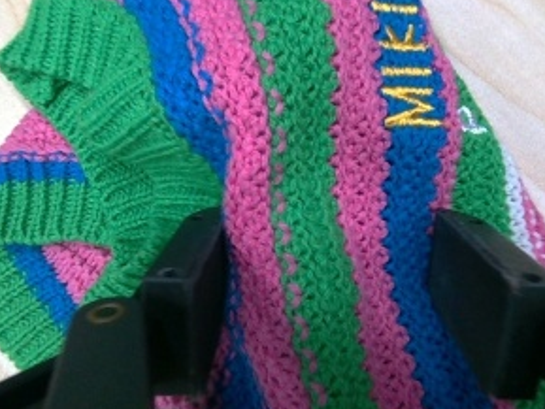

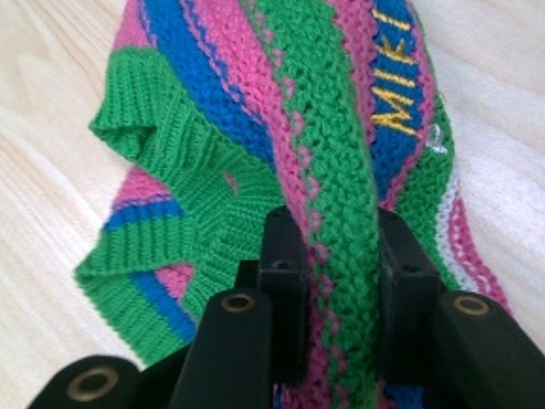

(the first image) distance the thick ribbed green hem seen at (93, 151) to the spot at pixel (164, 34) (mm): 31
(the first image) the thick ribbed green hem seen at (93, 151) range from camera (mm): 95
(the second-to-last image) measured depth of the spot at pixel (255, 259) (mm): 84
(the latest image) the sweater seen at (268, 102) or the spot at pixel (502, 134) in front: sweater seen at (268, 102)
